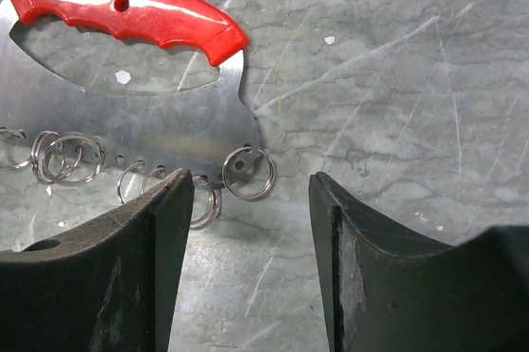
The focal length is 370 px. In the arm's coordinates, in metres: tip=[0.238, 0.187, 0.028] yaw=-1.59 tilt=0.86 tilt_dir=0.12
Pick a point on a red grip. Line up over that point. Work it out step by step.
Red grip: at (124, 5)
Going straight down, the gripper lands at: (264, 169)
Error right in the picture ≈ -0.066 m
Error up in the picture ≈ 0.075 m
Picture right, in the arm's axes = (cos(yaw), sin(yaw)) = (cos(-1.59), sin(-1.59)) = (-0.019, -1.000)
Picture up, in the arm's axes = (-sin(yaw), cos(yaw)) = (1.000, -0.019)
Move = error right * picture right + error up * picture up = -0.066 * (-0.019, -1.000) + 0.075 * (1.000, -0.019) = (0.076, 0.065) m
Goal = tip + move = (0.238, 0.187) + (0.076, 0.065) = (0.314, 0.252) m
Length of the move = sqrt(0.076^2 + 0.065^2) = 0.100 m
Lined up before the move (within 0.02 m)? 0.100 >= 0.02, so no
